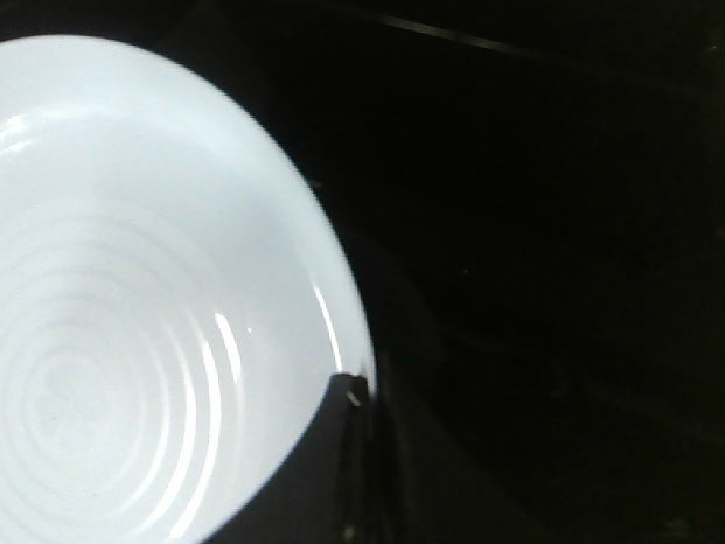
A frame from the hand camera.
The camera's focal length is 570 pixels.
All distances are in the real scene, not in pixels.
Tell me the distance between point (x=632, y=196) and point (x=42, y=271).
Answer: 16.6 centimetres or so.
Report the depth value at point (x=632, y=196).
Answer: Close to 17.5 centimetres.
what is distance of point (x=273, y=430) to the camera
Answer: Depth: 13.2 centimetres.
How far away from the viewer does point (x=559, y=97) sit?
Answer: Maybe 18.5 centimetres.
